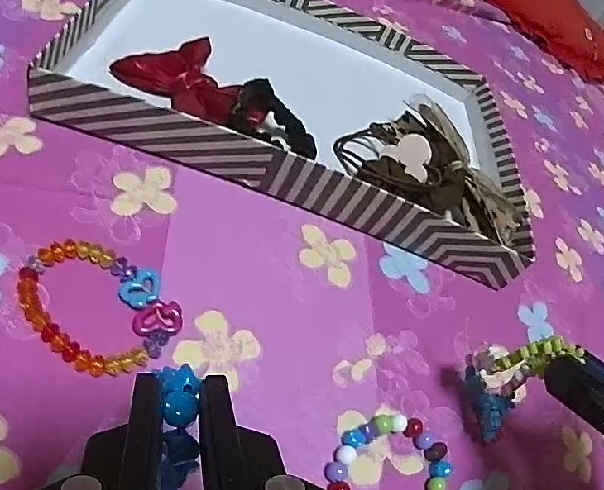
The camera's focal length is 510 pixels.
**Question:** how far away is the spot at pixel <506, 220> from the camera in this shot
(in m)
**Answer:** 0.317 m, roughly.

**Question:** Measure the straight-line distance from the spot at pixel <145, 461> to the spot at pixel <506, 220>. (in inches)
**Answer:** About 11.5 in.

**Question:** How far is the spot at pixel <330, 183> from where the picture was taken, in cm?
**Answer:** Somewhere near 27.9 cm.

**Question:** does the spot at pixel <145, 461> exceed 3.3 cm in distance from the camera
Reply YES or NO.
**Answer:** YES.

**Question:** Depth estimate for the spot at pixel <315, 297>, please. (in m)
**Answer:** 0.268 m or so.

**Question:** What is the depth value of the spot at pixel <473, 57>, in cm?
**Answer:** The depth is 57.9 cm.

